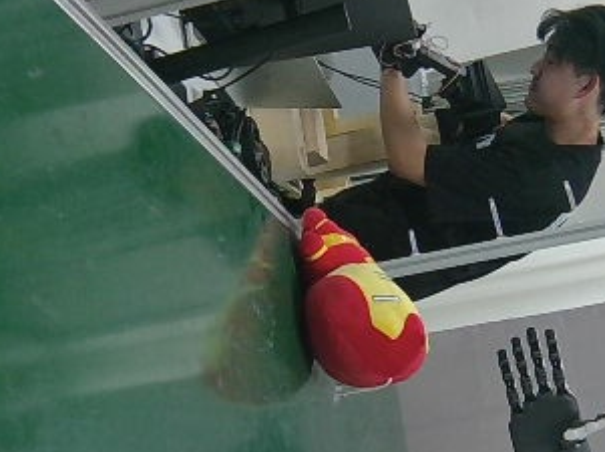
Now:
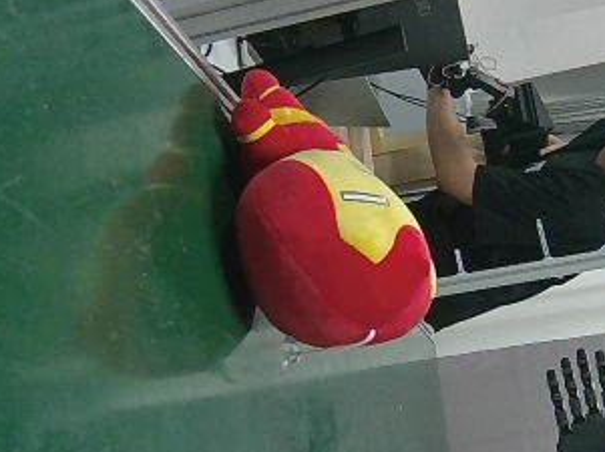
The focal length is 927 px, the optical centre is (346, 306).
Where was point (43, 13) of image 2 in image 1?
out of view
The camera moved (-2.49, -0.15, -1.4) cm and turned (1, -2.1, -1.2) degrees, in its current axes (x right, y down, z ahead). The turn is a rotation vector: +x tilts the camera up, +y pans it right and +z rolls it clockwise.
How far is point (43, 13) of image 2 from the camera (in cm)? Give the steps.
Same point in image 1: out of view, so can't triangulate
Depth by eye ≈ 37.1 cm
